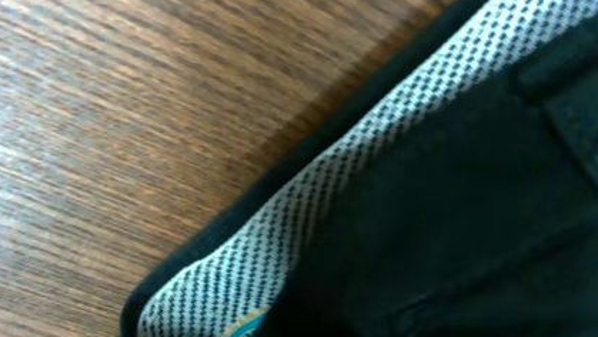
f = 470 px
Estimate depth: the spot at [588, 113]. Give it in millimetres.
85 mm
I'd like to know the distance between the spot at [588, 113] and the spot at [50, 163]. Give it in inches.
3.6 in
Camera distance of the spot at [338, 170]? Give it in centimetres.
8.3 cm
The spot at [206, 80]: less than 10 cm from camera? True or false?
true
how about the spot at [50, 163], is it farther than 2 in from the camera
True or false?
true
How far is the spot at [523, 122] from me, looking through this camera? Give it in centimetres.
8.5 cm
